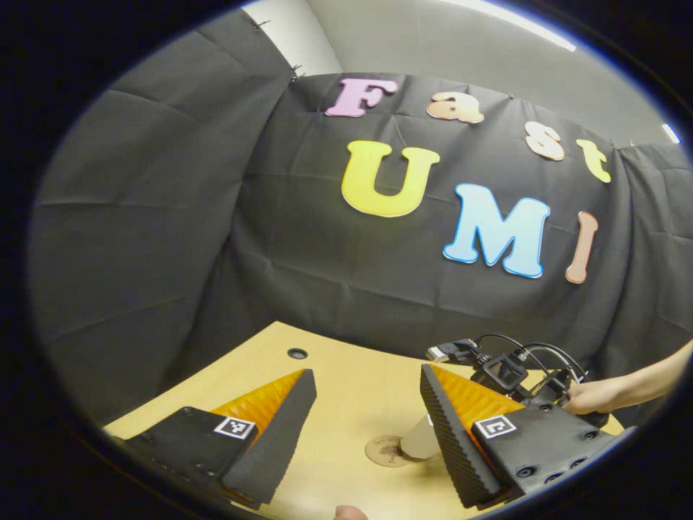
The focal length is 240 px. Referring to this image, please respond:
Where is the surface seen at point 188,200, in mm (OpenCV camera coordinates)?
(-619, -259, 715)

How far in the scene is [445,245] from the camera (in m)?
0.77

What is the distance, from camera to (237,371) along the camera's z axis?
17.57 inches

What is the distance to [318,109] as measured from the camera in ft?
3.04

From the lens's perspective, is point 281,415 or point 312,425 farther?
point 312,425

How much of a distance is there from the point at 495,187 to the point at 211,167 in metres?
1.16

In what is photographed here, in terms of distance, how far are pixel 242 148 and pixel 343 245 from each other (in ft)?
2.41

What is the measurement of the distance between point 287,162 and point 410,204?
1.868 feet

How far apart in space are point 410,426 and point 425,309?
1.577 ft

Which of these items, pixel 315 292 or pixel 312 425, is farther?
pixel 315 292

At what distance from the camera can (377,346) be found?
795 mm

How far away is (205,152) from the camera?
724mm

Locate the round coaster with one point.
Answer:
(386,451)

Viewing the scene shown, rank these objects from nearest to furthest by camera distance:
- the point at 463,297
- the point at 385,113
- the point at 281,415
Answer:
the point at 281,415 < the point at 463,297 < the point at 385,113

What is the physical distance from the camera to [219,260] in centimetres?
94.6

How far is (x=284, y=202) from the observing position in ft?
2.97

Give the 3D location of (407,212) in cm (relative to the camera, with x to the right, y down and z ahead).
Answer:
(22.0, -19.8, 80.9)

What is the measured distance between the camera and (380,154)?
0.82 meters

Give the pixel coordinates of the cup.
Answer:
[421,438]
